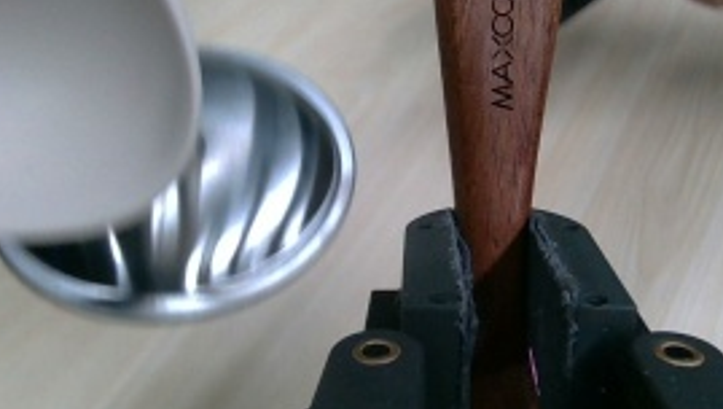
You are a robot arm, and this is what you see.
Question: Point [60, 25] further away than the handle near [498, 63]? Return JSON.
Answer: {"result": true}

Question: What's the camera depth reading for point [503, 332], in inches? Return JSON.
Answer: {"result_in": 3.5}

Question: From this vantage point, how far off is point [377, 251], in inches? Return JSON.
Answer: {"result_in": 9.8}

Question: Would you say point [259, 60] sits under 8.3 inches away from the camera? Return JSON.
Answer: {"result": false}

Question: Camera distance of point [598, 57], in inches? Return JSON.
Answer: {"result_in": 13.2}

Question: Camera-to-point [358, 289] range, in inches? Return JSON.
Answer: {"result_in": 9.4}

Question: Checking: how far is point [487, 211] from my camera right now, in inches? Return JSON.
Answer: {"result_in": 3.5}

